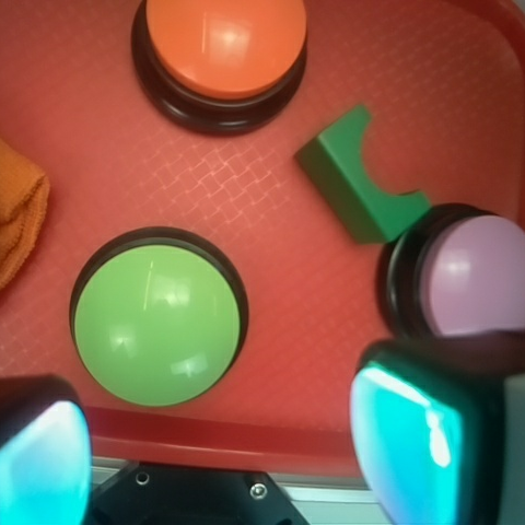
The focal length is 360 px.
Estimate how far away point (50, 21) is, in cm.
16.8
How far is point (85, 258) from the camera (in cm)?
17.5
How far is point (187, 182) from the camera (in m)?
0.181
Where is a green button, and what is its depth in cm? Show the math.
Position in the image: (155, 328)
Endpoints: (99, 383), (215, 267)
Span in pixels = √((215 - 99)² + (383 - 267)²) = 164 px
Actual span ≈ 6.8 cm
Distance = focal length × actual span / span in pixels = 360 × 6.8 / 164 = 14.9 cm
